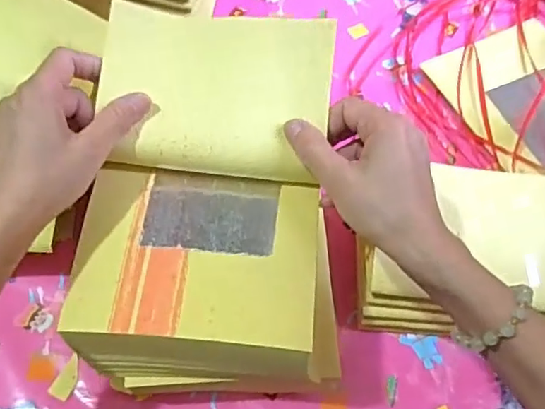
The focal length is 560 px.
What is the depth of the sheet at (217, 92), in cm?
39.4
